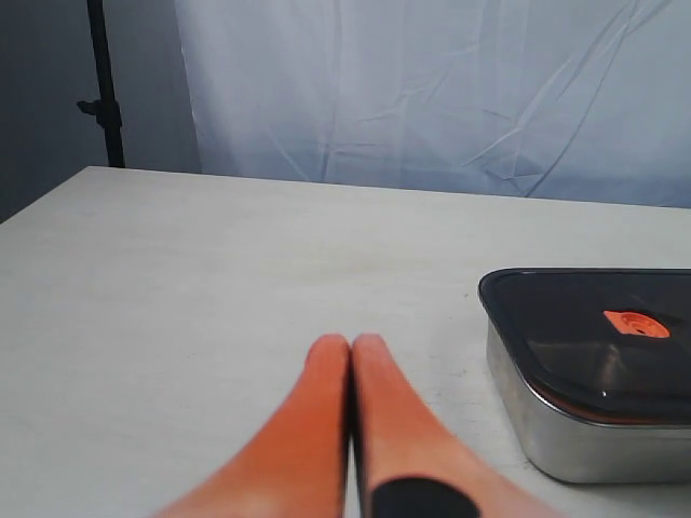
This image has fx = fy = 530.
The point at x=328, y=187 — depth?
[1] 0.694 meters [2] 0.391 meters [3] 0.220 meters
[1] 0.694 meters
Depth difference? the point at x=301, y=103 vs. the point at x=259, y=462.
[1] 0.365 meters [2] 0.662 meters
[2] 0.662 meters
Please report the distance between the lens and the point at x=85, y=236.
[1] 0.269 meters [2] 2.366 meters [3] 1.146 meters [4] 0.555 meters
[4] 0.555 meters
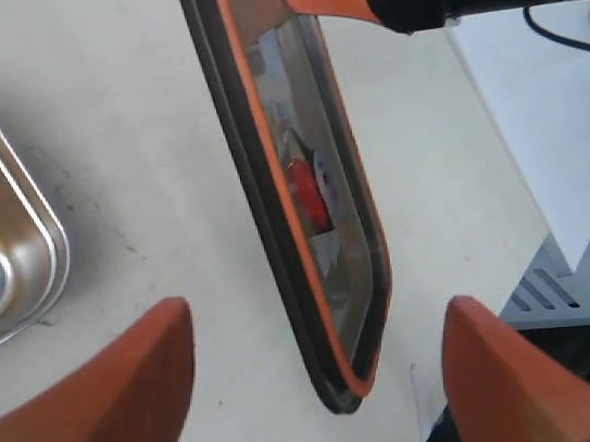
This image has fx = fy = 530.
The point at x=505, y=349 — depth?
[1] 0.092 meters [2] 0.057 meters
[1] 0.092 meters
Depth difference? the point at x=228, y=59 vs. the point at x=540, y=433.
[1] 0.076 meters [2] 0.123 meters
[2] 0.123 meters
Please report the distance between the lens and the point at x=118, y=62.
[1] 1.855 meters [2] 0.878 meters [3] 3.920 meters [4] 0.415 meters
[4] 0.415 meters
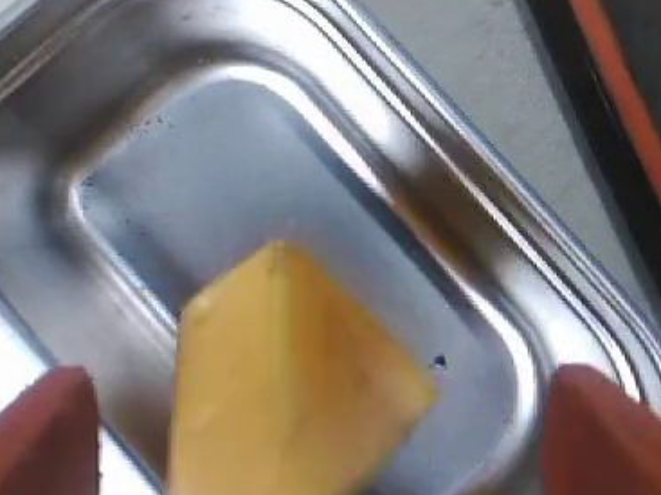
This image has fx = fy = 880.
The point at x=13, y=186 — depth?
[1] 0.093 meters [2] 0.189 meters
[2] 0.189 meters
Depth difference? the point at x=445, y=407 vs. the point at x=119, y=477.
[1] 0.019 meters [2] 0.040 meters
[2] 0.040 meters
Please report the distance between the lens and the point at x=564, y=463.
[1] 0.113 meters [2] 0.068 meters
[1] 0.113 meters
